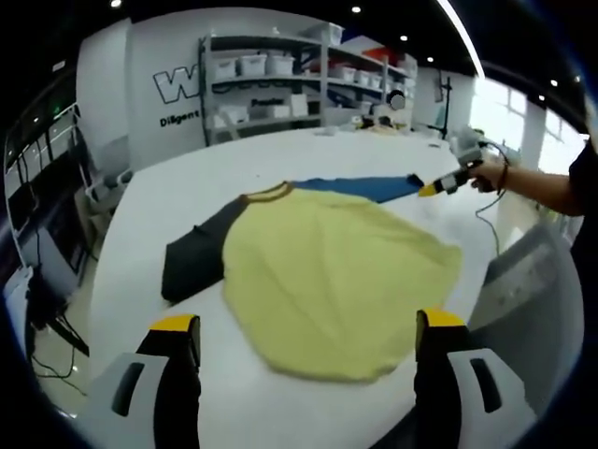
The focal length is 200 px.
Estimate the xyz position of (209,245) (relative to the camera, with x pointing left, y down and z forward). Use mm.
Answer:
(156, 36, 305)

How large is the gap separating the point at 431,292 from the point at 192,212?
48.7 centimetres

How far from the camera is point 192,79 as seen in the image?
66.99 inches

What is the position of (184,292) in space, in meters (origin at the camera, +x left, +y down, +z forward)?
(0.162, 0.093, 0.226)

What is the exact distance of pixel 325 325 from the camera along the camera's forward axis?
0.682 ft

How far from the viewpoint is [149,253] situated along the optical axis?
295mm

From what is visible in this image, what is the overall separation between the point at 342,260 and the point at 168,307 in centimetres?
26.8

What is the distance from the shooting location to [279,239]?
32.8 centimetres

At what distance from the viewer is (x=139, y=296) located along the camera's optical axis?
0.714 ft

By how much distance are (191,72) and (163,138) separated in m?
0.924

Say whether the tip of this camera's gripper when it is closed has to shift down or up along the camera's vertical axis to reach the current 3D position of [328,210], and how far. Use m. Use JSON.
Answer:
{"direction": "up", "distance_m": 0.077}

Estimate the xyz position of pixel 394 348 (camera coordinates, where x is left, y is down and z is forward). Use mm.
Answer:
(-105, 142, 177)

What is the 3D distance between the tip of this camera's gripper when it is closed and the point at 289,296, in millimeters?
125

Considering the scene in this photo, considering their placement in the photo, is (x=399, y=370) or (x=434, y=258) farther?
(x=434, y=258)

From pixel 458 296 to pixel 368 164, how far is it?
0.540 m

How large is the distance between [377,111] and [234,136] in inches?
75.31

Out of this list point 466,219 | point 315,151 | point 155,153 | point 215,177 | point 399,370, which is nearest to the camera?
point 399,370

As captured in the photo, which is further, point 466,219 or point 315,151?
point 315,151

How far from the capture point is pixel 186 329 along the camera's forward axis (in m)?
0.075

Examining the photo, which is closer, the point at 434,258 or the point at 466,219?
the point at 434,258

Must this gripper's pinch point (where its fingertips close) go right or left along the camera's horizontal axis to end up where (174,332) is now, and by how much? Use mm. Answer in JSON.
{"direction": "left", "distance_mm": 60}

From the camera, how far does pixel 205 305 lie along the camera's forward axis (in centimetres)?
22.6

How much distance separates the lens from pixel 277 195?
446 millimetres

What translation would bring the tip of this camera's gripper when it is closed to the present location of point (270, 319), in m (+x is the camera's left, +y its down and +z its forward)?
(0.036, 0.062, 0.089)

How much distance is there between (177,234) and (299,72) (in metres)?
3.237

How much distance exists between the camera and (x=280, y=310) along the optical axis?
0.735ft

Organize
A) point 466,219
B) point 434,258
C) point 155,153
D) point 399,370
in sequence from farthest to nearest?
point 155,153 → point 466,219 → point 434,258 → point 399,370
